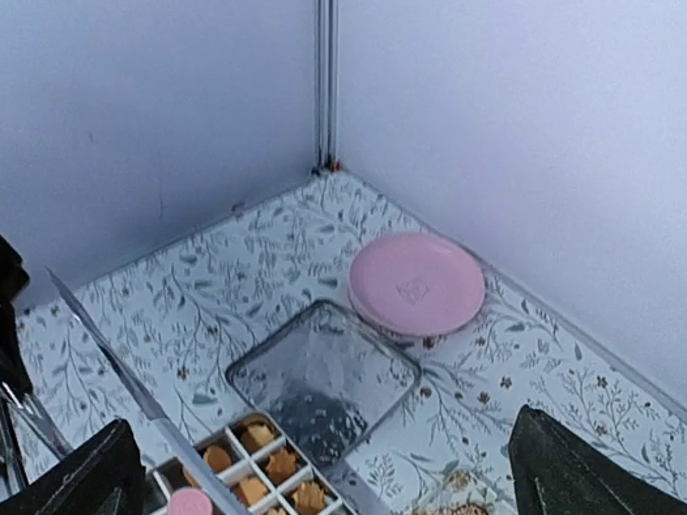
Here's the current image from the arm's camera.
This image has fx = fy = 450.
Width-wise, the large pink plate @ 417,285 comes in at 20 centimeters.
